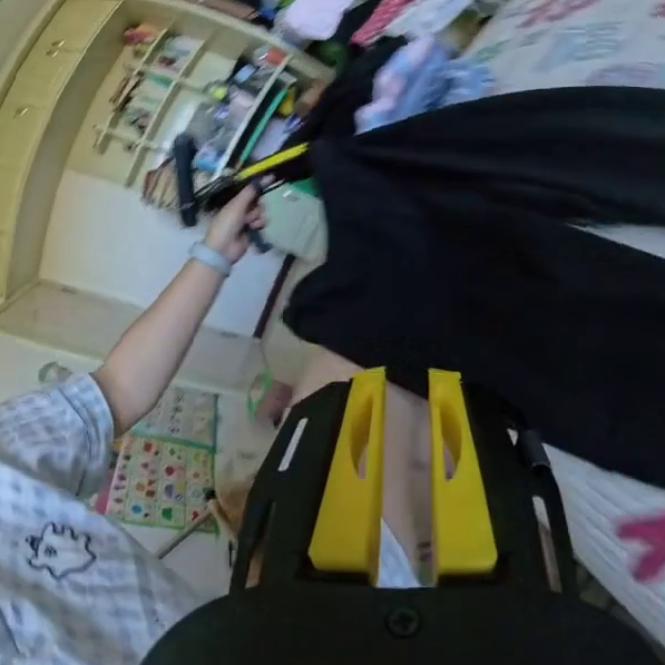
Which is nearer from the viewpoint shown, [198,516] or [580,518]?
[580,518]

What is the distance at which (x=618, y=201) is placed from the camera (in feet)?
0.558

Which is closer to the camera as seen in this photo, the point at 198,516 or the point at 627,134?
the point at 627,134

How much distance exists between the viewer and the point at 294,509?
67 millimetres

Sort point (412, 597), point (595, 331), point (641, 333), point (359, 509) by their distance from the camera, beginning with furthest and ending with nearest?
point (595, 331), point (641, 333), point (359, 509), point (412, 597)

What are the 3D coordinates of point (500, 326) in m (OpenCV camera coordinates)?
(0.134, -0.008, 0.229)

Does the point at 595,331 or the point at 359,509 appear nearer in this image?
the point at 359,509

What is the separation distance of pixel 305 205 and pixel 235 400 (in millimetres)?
1273

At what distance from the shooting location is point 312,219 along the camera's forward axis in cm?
203.5

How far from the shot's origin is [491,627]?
0.031 m

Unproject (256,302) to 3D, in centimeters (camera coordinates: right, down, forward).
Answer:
(-67.6, -27.2, 281.6)

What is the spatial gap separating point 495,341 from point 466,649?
23.4 cm

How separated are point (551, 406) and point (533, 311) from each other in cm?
7.5

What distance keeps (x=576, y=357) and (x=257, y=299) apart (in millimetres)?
2772

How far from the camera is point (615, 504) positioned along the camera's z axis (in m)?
0.132

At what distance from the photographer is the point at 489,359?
0.228 meters

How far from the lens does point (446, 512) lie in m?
0.060

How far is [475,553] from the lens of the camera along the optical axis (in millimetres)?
49

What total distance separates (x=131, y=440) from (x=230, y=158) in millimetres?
1571

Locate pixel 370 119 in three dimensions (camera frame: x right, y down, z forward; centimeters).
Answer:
(3.6, -29.1, 38.1)

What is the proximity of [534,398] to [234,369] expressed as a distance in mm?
2228

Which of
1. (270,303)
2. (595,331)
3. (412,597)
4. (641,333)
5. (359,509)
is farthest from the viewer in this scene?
(270,303)

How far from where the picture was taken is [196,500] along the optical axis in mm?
1107
